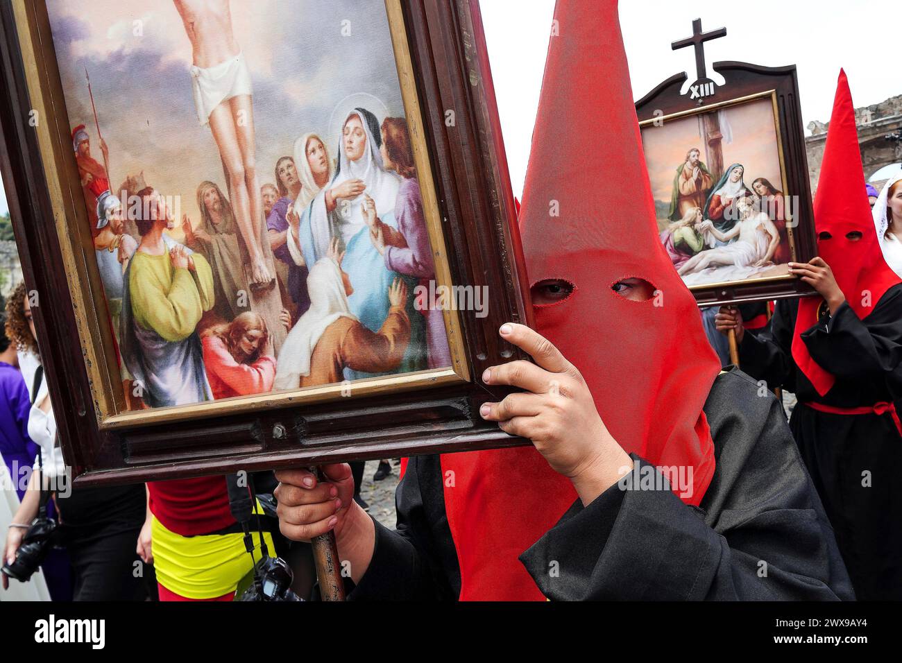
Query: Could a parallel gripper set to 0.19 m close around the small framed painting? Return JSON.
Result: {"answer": false}
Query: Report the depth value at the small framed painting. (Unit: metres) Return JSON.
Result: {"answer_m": 2.27}
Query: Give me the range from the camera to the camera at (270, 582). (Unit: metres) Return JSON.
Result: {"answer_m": 1.32}
